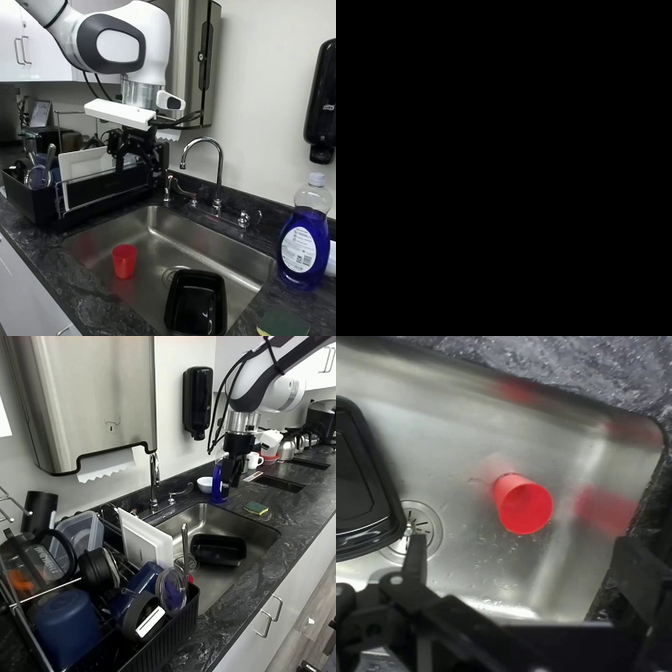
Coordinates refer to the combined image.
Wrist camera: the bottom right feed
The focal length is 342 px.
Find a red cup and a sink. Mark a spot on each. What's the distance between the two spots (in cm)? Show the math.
Red cup: pixel (524, 503), depth ≈ 47.5 cm
Sink: pixel (449, 429), depth ≈ 50.3 cm
Difference across the image ≈ 15.1 cm
Depth difference = 50.3 − 47.5 = 2.8 cm
Straight-line distance = √(difference across the image² + depth difference²) = √(15.1² + 2.8²) = 15.4 cm
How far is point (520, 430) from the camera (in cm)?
51.6
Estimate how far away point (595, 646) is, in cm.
8.9
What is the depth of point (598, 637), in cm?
9.2
